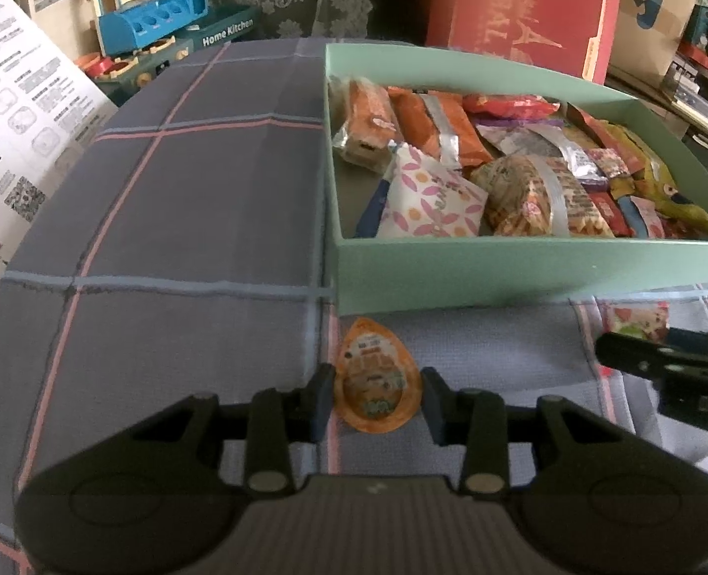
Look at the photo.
Please compute the straight-line distance between the spot at pixel <486, 253> and the spot at pixel <653, 93>.
[1] 48.7 centimeters
[2] 30.2 centimeters
[3] 127.2 centimeters
[4] 78.7 centimeters
[4] 78.7 centimeters
What distance is the cloth at <183, 205> from the camera at?
[1] 94.6 centimeters
[2] 23.1 centimeters
[3] 46.7 centimeters
[2] 23.1 centimeters
I want to know how far the spot at pixel <336, 253> is from the camera.
[1] 5.8 centimeters
[2] 15.1 centimeters
[3] 9.3 centimeters
[4] 24.4 centimeters
[2] 15.1 centimeters
Please tell me the depth of the spot at pixel <461, 259> as seen from the camera.
[1] 16.0 centimeters
[2] 8.1 centimeters
[1] 16.0 centimeters
depth check: the spot at pixel <412, 111> vs the jelly cup at <375, 389>, which is farther
[1] the spot at pixel <412, 111>
[2] the jelly cup at <375, 389>
[1] the spot at pixel <412, 111>
